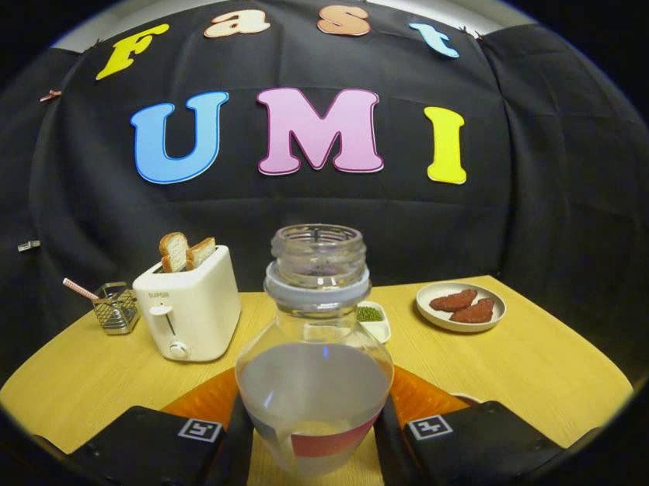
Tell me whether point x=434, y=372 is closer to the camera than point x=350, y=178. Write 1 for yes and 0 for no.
1

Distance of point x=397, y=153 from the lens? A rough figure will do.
68 centimeters

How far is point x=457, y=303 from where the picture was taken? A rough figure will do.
46 centimeters

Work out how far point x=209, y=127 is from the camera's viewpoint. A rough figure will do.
59 centimeters

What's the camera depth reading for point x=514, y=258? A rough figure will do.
81 centimeters

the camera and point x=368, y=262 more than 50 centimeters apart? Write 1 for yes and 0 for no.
1

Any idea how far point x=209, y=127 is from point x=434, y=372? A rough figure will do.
80 centimeters

